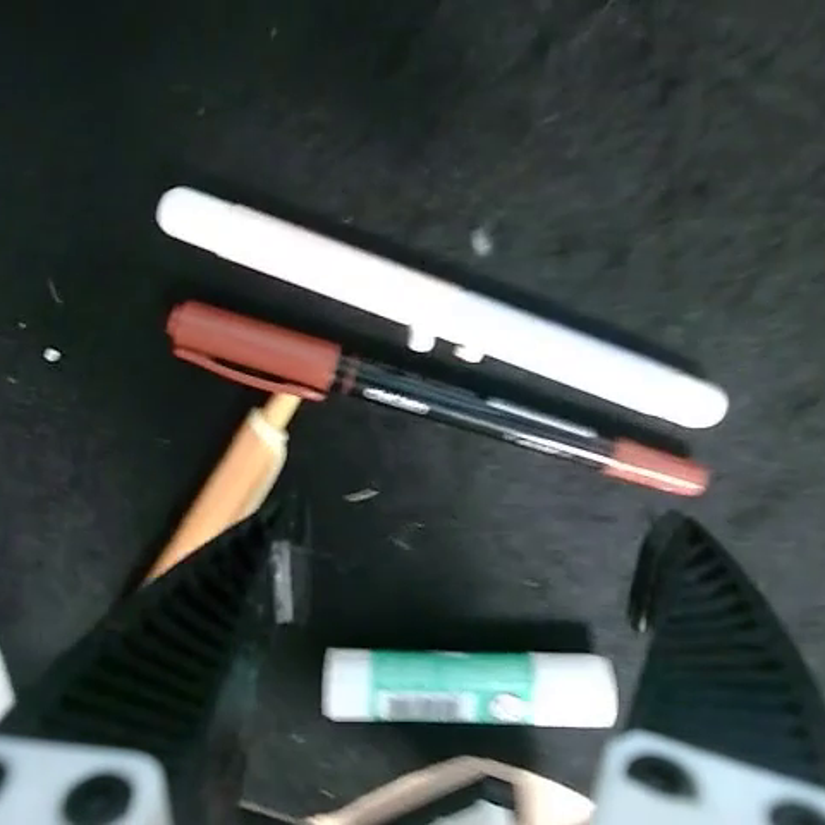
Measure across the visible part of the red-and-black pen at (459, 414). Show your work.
Actual size ~ 14.8 cm
Opposite edges: (168, 327), (704, 488)
Size in pixels = sqrt((704 - 168)**2 + (488 - 327)**2) = 560 px
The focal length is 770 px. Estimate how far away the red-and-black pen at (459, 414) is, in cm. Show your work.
Depth = focal length * actual size / size in pixels = 770 * 14.8 / 560 = 20.4 cm
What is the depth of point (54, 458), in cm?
21.2
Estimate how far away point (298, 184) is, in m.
0.184
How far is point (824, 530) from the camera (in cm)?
22.1
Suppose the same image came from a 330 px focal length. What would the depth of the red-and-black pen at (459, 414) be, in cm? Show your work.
Depth = focal length * actual size / size in pixels = 330 * 14.8 / 560 = 8.7 cm
